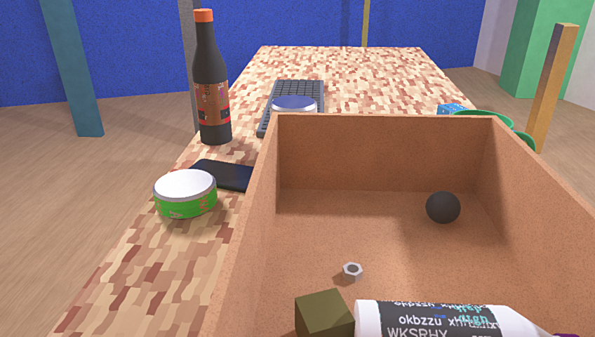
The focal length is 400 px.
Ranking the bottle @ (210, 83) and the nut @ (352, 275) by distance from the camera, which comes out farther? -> bottle
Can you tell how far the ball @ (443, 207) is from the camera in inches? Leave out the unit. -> 19.6
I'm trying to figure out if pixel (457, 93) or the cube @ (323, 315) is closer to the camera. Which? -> cube @ (323, 315)
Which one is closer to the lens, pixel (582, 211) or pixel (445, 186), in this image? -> pixel (582, 211)
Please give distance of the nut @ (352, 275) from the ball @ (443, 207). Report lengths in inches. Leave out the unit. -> 6.1
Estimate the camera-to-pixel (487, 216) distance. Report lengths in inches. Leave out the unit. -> 21.1
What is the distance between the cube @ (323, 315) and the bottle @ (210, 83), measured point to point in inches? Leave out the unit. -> 18.6
